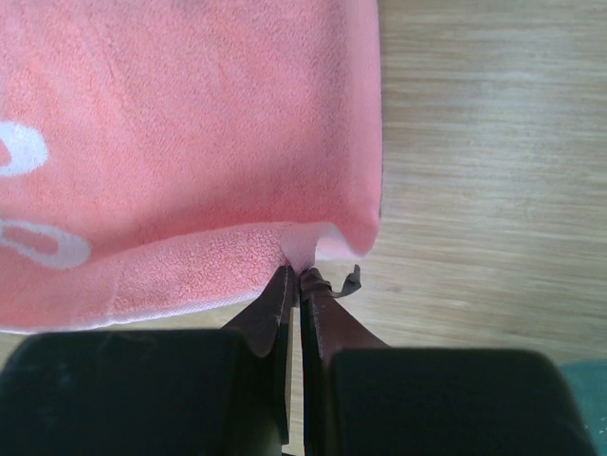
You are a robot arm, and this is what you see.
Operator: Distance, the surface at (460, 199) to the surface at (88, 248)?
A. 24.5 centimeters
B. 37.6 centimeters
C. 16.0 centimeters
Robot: A. 24.5 centimeters
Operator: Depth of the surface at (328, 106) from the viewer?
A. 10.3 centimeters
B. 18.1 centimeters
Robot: B. 18.1 centimeters
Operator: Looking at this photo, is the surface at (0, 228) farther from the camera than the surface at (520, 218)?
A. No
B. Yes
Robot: B. Yes
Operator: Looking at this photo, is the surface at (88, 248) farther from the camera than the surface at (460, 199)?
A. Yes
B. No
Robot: A. Yes
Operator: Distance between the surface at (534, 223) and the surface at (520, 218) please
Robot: 0.8 centimeters
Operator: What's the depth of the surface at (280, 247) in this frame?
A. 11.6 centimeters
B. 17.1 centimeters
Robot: B. 17.1 centimeters
